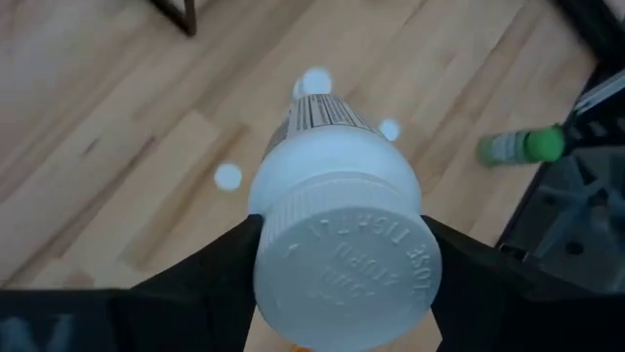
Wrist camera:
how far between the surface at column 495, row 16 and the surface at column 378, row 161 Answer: 21.6 inches
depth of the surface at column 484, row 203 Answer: 19.4 inches
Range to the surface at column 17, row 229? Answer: 12.0 inches
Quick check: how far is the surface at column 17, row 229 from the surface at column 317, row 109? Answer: 13.5 inches
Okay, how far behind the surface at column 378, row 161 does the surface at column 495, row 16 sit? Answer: 15.8 inches
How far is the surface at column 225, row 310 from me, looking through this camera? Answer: 2.8 inches
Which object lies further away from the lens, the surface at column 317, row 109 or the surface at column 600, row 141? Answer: the surface at column 600, row 141
